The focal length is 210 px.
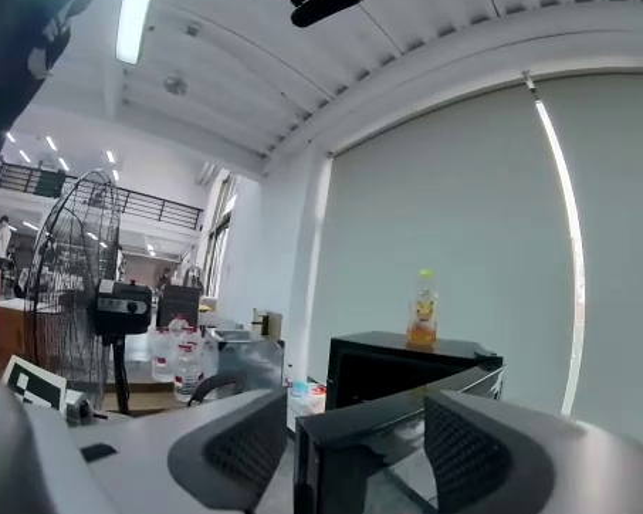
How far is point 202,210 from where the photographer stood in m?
7.07

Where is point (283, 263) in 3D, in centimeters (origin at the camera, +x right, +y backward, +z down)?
(-34.8, -195.8, 5.4)

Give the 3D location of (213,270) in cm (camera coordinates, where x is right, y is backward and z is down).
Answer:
(-295.5, -569.0, 31.1)

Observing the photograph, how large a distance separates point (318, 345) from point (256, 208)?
2.04 meters

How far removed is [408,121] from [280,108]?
1.32 metres

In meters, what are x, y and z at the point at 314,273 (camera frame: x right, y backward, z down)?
(-0.064, -1.903, 0.142)

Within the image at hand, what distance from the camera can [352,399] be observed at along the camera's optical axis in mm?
479

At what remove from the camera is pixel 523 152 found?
802mm

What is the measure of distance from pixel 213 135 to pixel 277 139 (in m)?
0.87

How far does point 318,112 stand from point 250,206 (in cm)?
165.6

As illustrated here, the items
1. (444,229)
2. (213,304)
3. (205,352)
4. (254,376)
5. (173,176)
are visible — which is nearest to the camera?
(444,229)

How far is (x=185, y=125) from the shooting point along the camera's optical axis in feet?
7.80

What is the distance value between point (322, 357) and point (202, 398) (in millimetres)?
933

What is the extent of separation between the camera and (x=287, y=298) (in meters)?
1.77

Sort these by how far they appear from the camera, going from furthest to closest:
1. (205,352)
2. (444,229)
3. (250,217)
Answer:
(250,217) > (205,352) > (444,229)

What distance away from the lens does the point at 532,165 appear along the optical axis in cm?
75.5

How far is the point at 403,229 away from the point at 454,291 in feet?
1.69

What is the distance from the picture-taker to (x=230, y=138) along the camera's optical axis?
261.8 cm

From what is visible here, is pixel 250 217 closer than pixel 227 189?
Yes

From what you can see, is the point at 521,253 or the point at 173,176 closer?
the point at 521,253

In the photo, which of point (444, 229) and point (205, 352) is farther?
point (205, 352)

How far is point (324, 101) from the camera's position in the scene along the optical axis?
6.232 ft

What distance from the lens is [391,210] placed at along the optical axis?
141.3 cm
